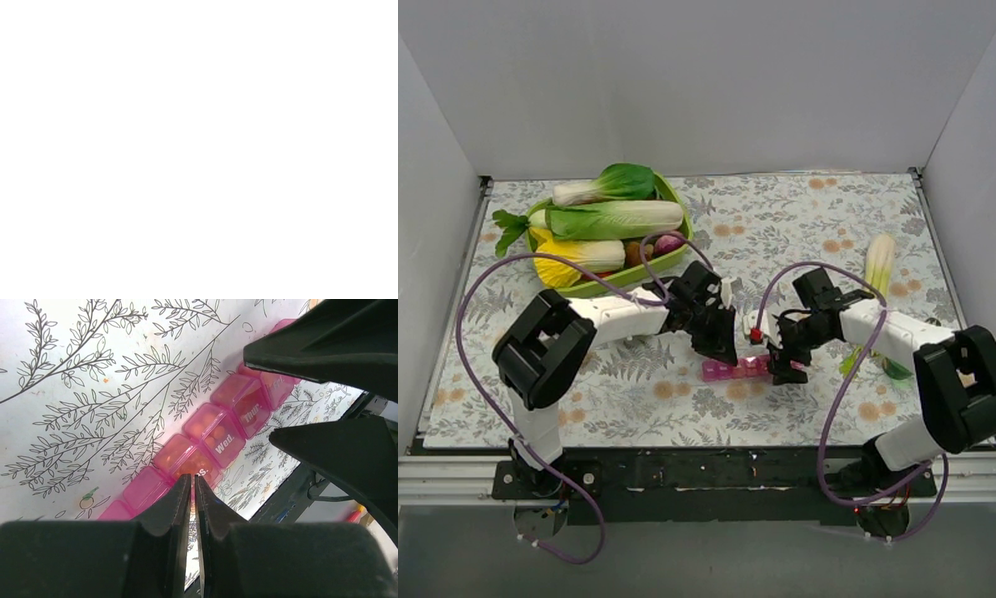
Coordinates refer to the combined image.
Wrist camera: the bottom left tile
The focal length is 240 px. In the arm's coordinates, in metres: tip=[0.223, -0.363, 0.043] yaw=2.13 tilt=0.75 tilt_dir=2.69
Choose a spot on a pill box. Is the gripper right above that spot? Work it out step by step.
Pill box: pixel (214, 433)
Spot straight below the gripper: (189, 479)
Gap right in the picture: about 0.022 m
Gap up in the picture: about 0.023 m
Picture right, in the arm's axes = (cos(yaw), sin(yaw)) = (cos(2.13), sin(2.13)) = (-0.531, 0.848)
Picture up, in the arm's axes = (-sin(yaw), cos(yaw)) = (-0.848, -0.531)
Move = gap right * picture right + gap up * picture up = 0.022 * (-0.531, 0.848) + 0.023 * (-0.848, -0.531) = (-0.031, 0.006) m
New position = tip + move = (0.223, -0.363) + (-0.031, 0.006) = (0.192, -0.357) m
Length of the move = sqrt((-0.031)^2 + 0.006^2) = 0.032 m
Lined up (within 0.02 m)? 0.032 >= 0.02, so no
